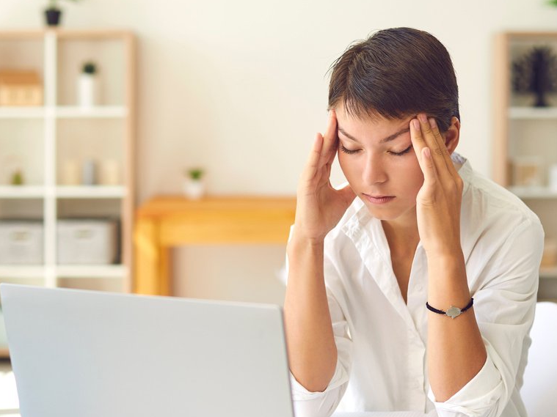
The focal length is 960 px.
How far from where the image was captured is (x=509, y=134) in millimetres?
5028

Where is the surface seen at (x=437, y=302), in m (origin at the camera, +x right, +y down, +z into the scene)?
(0.23, 0.14, 1.42)

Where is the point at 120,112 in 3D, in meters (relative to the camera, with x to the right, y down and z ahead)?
(-0.76, -0.47, 4.66)

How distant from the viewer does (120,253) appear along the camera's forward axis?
4.94 m

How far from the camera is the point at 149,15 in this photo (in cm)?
493

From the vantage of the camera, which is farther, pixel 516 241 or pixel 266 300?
pixel 266 300

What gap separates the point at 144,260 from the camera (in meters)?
4.53

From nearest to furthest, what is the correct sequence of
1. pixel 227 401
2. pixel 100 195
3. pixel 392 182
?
1. pixel 227 401
2. pixel 392 182
3. pixel 100 195

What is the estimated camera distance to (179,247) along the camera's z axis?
5061 millimetres

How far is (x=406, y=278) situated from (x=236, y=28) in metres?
3.45

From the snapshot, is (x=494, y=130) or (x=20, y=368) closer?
(x=20, y=368)

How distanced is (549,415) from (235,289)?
3491mm

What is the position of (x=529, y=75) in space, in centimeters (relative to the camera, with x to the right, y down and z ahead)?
(127, -67, 488)

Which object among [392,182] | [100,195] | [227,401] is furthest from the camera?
[100,195]

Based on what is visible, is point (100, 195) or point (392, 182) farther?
point (100, 195)

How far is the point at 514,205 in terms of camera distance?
5.18 feet

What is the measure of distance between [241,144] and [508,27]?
1.50 meters

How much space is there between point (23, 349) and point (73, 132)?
3.98 metres

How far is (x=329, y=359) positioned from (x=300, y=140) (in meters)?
3.50

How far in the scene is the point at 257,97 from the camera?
4.95m

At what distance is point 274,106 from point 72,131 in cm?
105

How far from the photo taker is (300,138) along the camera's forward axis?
497 cm

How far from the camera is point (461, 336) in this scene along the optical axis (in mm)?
1399
